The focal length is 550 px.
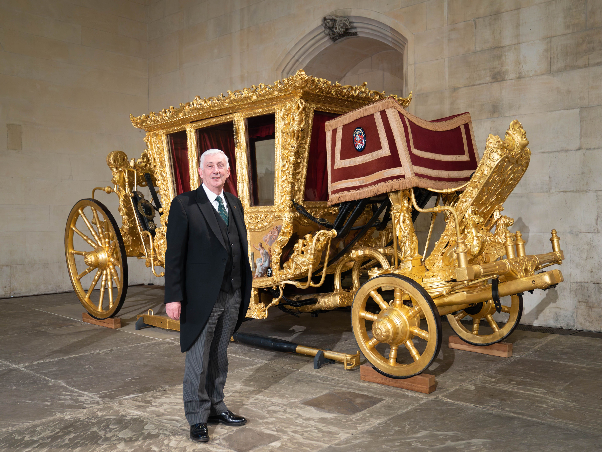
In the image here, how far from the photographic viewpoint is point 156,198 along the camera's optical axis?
212 inches

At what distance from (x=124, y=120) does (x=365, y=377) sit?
660cm

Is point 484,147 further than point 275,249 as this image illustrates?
Yes

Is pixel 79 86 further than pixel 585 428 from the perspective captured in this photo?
Yes

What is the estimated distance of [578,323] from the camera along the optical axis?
485 cm

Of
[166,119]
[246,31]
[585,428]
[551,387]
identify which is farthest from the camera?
[246,31]

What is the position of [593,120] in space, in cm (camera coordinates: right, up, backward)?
(258, 93, -477)

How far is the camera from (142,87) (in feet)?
29.1

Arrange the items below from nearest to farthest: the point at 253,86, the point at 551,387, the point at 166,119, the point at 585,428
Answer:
the point at 585,428 < the point at 551,387 < the point at 253,86 < the point at 166,119

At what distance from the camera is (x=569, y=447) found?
95.0 inches

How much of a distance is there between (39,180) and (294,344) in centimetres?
534

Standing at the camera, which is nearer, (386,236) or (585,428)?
(585,428)

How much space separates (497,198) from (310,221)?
1400 mm

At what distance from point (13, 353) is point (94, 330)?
91cm

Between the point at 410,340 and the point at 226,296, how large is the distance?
123 centimetres

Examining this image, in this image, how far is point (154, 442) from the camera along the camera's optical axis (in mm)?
2566

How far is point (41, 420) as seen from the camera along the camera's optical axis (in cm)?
287

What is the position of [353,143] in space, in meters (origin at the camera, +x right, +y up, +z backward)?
(0.36, 0.57, -3.76)

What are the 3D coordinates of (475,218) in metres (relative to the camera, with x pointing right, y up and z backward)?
(1.10, 0.05, -3.42)

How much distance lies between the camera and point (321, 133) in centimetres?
420

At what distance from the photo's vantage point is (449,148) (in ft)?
12.7

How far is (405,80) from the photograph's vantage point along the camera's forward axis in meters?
6.02

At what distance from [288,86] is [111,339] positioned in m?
2.70
